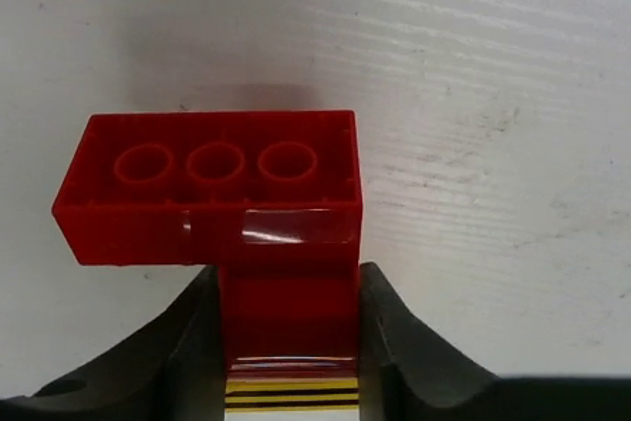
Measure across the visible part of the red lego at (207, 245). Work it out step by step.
Physical span ≈ 6.1 cm
Edges: (72, 247), (359, 243)
Span in the image = √((359 - 72)² + (247 - 243)²) = 287 px
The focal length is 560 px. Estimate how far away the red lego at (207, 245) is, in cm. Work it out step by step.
Distance = focal length × physical span / span in the image = 560 × 6.1 / 287 = 11.9 cm
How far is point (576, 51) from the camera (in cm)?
15.7
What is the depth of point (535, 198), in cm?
18.0
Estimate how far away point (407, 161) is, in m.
0.172
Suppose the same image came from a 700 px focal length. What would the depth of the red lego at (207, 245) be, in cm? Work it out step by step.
Distance = focal length × physical span / span in the image = 700 × 6.1 / 287 = 14.9 cm
